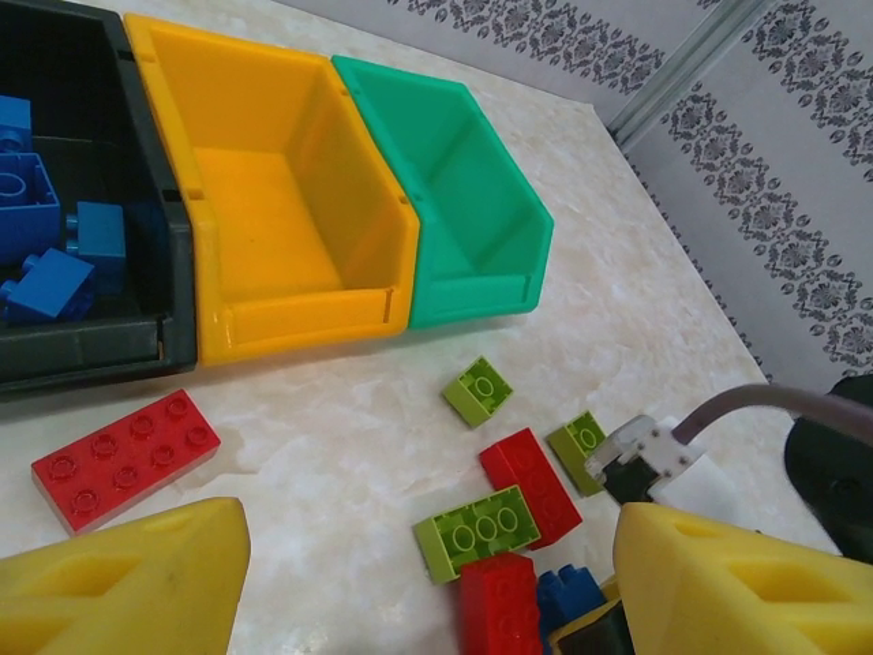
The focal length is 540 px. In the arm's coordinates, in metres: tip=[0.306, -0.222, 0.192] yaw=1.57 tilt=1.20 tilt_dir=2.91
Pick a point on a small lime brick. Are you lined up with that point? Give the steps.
Small lime brick: at (478, 395)
Where the gripper would land if lowered straight down: below the image
Offset right in the image ≈ 0.123 m
Offset up in the image ≈ 0.148 m
Image right, in the arm's axes = (cos(yaw), sin(yaw)) = (cos(1.57), sin(1.57)) = (0.001, 1.000)
Image up, in the arm's axes = (-sin(yaw), cos(yaw)) = (-1.000, 0.001)
Move = offset right · image right + offset up · image up = 0.123 · (0.001, 1.000) + 0.148 · (-1.000, 0.001) = (-0.148, 0.123) m
Target = tip + move = (0.306, -0.222) + (-0.148, 0.123) = (0.158, -0.099) m
Length of the move = √((-0.148)² + 0.123²) = 0.192 m
Lined up (within 0.02 m)? 0.192 ≥ 0.02, so no
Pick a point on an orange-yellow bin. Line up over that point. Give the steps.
Orange-yellow bin: at (304, 221)
Where the gripper would land if lowered straight down: below the image
Offset right in the image ≈ -0.002 m
Offset up in the image ≈ 0.252 m
Image right, in the arm's axes = (cos(yaw), sin(yaw)) = (cos(1.57), sin(1.57)) = (0.001, 1.000)
Image up, in the arm's axes = (-sin(yaw), cos(yaw)) = (-1.000, 0.001)
Move = offset right · image right + offset up · image up = -0.002 · (0.001, 1.000) + 0.252 · (-1.000, 0.001) = (-0.252, -0.002) m
Target = tip + move = (0.306, -0.222) + (-0.252, -0.002) = (0.054, -0.224) m
Length of the move = √((-0.252)² + (-0.002)²) = 0.252 m
Lined up before moving (within 0.02 m)? 0.252 ≥ 0.02, so no
